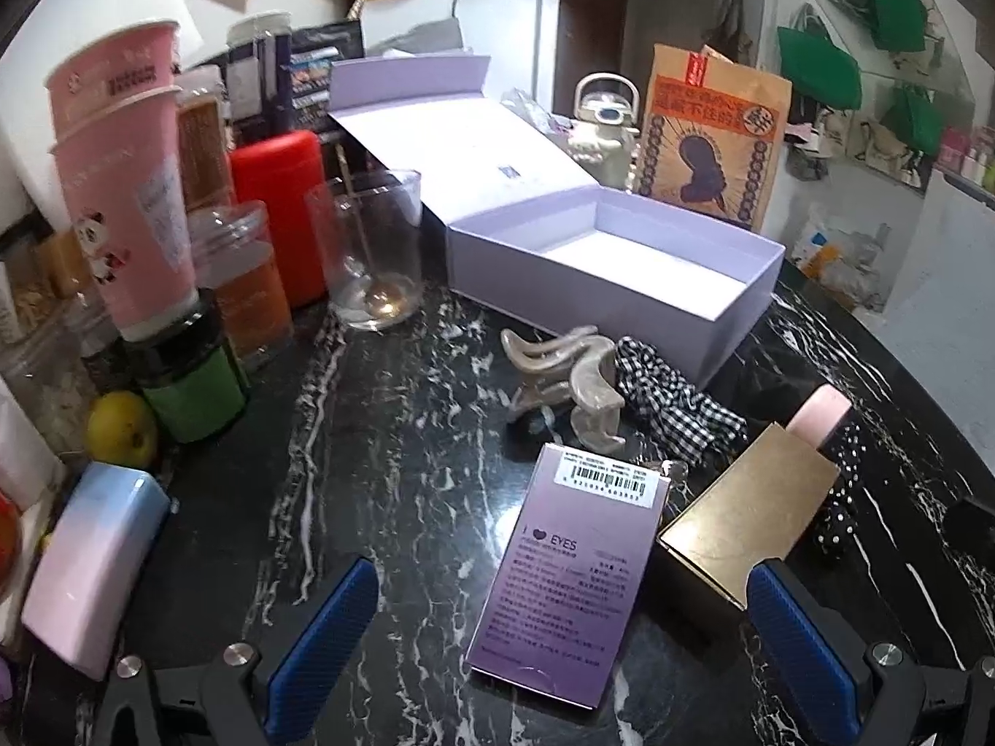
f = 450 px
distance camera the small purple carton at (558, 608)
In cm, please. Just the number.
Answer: 15
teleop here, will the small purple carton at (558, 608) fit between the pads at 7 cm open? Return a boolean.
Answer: true
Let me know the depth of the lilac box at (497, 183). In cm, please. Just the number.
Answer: 37
